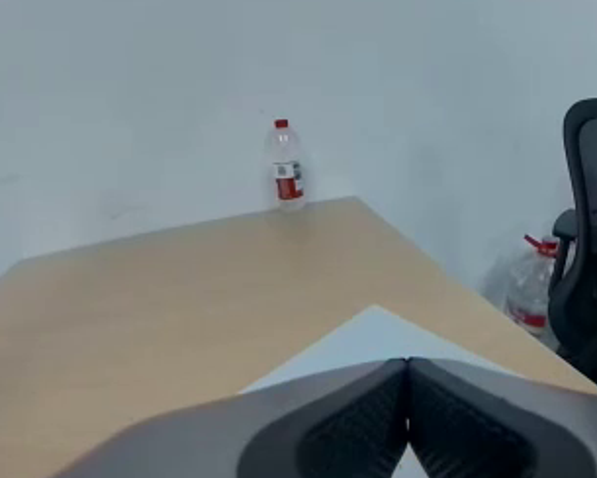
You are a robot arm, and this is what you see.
Question: How far away does the pale wedge at (357,339) sit from the point where this was shot? In centimeters, please. Digits only.
Answer: 32.1

Question: Is the surface at (265,365) more in the foreground than the surface at (466,18)? Reply YES or NO.
Answer: YES.

Question: From the camera, how far is the surface at (316,206)? In centimeters, please. Digits only.
Answer: 79.2

Question: Taking the surface at (339,261) as the closer one, how much farther is the surface at (314,212)? In centimeters, please. Digits only.
Answer: 25.4

Question: What's the depth of the surface at (453,38) in this frame? In centimeters, please. Digits only.
Answer: 68.1

Question: What distance separates the surface at (594,2) from the camera? In centimeters, please. Digits only.
Answer: 60.6

